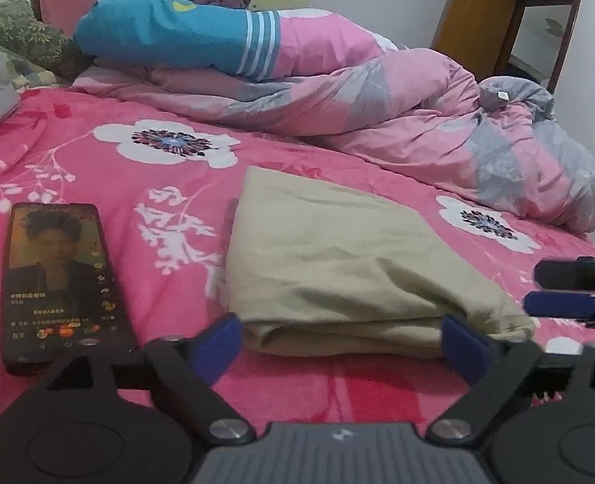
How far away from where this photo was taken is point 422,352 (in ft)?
0.730

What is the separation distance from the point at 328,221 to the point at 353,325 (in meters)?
0.124

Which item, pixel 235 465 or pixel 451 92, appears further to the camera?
pixel 451 92

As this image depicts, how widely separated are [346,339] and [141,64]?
2.472 feet

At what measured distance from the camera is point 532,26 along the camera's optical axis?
96.18 inches

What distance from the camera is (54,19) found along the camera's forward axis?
2.633 feet

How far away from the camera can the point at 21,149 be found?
33.3 cm

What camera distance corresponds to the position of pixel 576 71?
1.779 m

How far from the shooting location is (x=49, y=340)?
15.4 centimetres

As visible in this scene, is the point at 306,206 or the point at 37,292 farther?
the point at 306,206

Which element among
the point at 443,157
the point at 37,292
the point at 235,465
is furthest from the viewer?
the point at 443,157

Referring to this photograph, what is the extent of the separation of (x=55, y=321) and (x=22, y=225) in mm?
103

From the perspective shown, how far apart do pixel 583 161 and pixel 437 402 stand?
1055mm

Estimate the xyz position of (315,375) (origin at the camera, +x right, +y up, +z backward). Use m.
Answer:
(0.009, -0.077, -0.207)

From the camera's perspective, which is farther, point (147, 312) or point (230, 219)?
point (230, 219)

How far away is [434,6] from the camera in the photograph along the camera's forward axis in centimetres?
243.7

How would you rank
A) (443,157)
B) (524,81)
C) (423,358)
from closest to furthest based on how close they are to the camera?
(423,358) → (443,157) → (524,81)

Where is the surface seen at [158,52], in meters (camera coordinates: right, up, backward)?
(-0.300, 0.386, -0.675)

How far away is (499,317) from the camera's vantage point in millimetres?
223

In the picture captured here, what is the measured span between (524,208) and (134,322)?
3.024 feet

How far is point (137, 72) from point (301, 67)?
37.2cm

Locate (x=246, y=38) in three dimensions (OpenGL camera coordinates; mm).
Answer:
(-115, 414, -691)

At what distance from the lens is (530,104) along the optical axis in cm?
99.1
